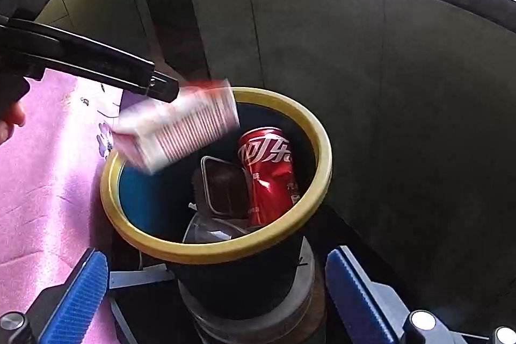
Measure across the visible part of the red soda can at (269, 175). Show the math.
Physical span ~ 4.9 cm
Edge pixels: (248, 179), (293, 171)
Apparent span = sqrt((293 - 248)**2 + (179 - 171)**2) = 46 px
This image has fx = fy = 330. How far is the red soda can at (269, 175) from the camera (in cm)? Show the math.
Distance = focal length * physical span / apparent span = 330 * 4.9 / 46 = 35.2 cm
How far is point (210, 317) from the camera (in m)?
0.466
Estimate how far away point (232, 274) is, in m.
0.326
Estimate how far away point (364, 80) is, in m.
0.565
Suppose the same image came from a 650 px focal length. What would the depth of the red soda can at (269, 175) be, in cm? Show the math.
Distance = focal length * physical span / apparent span = 650 * 4.9 / 46 = 69.2 cm
